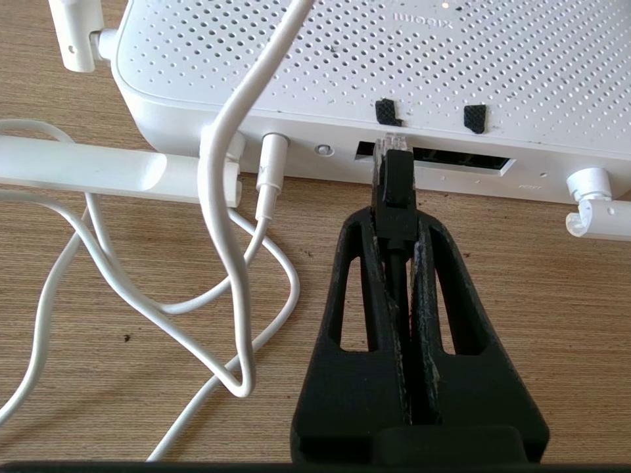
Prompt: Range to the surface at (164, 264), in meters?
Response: The surface at (164, 264) sits 0.146 m from the camera.

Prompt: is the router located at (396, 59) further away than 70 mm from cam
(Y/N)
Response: Y

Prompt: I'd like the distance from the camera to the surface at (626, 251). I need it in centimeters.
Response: The surface at (626, 251) appears at a camera distance of 15.5 cm.

